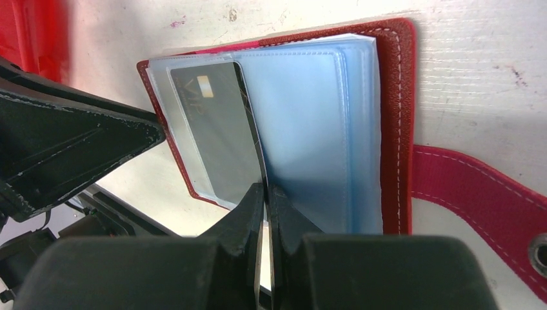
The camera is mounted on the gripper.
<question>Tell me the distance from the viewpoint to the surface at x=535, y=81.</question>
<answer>The depth is 7.1 cm.</answer>
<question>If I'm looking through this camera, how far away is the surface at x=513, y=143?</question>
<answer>Around 8.0 cm.</answer>
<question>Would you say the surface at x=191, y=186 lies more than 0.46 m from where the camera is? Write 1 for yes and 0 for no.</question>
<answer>0</answer>
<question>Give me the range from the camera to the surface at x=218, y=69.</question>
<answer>Around 12.9 cm.</answer>
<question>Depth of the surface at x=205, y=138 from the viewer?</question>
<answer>About 16.3 cm.</answer>
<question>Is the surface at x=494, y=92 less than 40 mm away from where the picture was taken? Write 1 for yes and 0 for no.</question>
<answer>0</answer>
